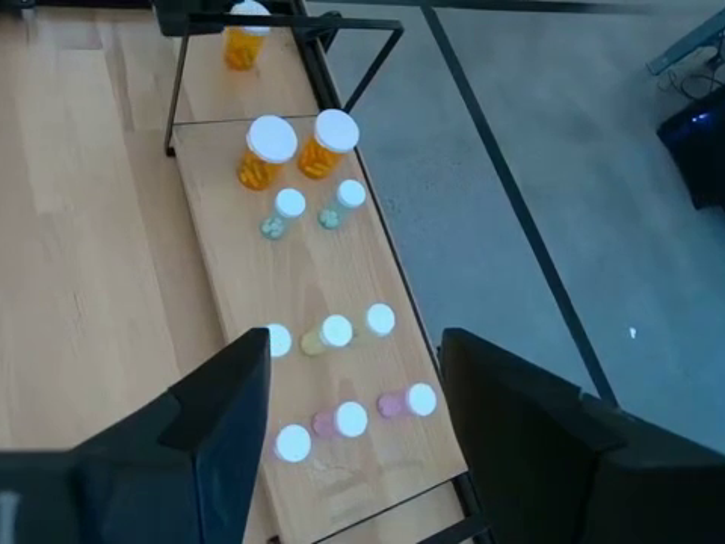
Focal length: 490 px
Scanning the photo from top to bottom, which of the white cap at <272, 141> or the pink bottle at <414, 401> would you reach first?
the white cap

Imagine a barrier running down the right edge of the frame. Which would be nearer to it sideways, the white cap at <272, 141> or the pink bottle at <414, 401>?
the pink bottle

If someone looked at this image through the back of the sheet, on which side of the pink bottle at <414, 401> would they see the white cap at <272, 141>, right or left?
right

